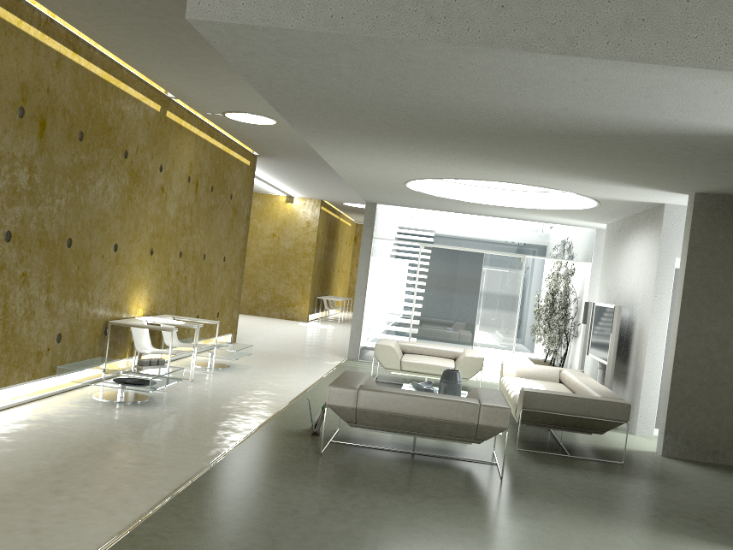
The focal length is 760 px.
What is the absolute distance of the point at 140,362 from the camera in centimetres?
755

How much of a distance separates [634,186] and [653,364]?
7.37ft

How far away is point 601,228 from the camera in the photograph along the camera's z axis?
1257cm

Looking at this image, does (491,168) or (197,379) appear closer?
(491,168)

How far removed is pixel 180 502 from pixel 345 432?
2.67 m

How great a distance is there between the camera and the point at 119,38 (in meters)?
6.86

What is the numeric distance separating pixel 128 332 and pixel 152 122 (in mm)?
2414

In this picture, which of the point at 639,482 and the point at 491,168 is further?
the point at 491,168

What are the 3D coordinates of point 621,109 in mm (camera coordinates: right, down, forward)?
(1588, -1033, 4698)

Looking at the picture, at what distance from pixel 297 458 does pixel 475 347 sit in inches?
284

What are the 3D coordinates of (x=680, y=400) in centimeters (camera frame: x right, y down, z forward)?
(319, 128, 758)

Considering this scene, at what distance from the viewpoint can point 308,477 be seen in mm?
5396

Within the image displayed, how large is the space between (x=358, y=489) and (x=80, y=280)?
151 inches

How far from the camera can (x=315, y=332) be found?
57.6 feet

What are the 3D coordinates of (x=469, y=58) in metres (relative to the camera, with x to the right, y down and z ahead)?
(0.55, -1.15, 4.06)

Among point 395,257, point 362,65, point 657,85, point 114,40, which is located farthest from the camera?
point 395,257

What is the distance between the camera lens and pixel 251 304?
20471mm

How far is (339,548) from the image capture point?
4.08 meters

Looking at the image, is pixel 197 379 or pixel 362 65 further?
pixel 197 379

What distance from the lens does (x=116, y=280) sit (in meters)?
8.32

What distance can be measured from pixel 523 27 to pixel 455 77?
27.3 inches

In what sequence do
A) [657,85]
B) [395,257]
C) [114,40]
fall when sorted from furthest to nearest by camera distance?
[395,257] → [114,40] → [657,85]

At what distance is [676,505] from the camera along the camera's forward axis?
5749mm
